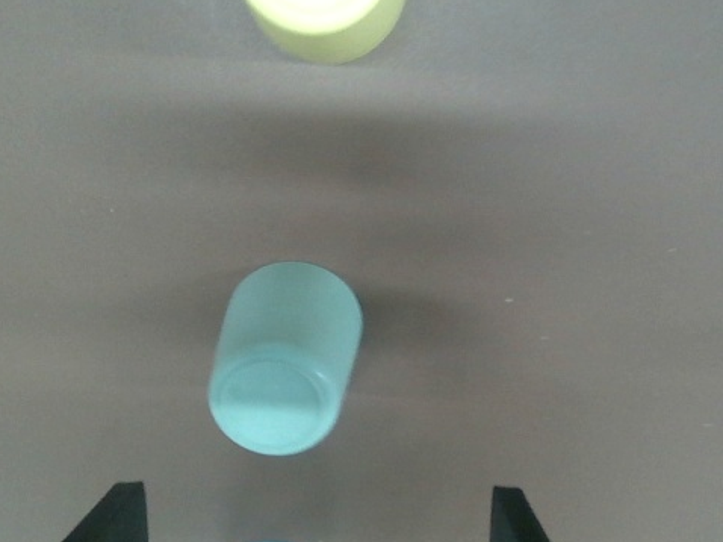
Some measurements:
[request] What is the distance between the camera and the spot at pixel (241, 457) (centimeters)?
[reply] about 35.9 centimeters
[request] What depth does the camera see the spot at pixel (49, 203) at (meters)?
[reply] about 0.305 meters
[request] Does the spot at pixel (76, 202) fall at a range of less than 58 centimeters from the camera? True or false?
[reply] true
